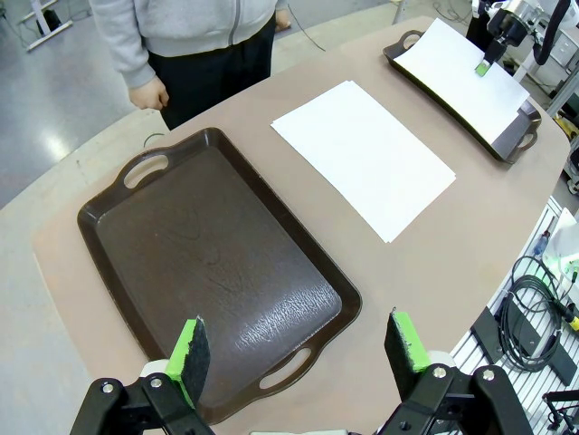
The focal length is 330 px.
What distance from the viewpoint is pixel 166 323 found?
0.43 m

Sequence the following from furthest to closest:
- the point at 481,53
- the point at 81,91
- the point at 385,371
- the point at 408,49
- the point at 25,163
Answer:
the point at 81,91, the point at 25,163, the point at 408,49, the point at 481,53, the point at 385,371

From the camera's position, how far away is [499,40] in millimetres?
551

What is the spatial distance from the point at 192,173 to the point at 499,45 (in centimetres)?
71.6

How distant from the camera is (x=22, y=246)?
1309 mm

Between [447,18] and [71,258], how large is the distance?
124.58 inches

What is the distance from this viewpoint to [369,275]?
482 millimetres

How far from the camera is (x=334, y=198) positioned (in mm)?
529

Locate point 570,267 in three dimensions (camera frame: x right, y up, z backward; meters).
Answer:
(0.751, -0.121, -0.633)

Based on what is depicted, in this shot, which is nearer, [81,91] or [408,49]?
[408,49]

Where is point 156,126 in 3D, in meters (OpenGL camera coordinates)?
(-0.721, 0.518, -1.621)

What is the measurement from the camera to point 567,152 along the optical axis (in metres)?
0.64

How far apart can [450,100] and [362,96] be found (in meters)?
0.22

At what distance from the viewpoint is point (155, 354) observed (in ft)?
1.30

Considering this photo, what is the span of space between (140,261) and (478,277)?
1.806 feet

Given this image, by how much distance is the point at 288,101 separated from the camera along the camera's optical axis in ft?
1.99

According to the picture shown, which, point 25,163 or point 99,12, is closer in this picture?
point 99,12

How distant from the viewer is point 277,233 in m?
0.49

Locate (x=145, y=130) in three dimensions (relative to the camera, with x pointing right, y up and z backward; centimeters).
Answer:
(-77.9, 49.8, -160.6)

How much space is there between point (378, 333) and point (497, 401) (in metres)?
0.40

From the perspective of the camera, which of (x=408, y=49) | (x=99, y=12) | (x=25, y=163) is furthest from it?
(x=25, y=163)

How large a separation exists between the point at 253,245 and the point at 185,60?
470 mm

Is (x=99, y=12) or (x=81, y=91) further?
(x=81, y=91)
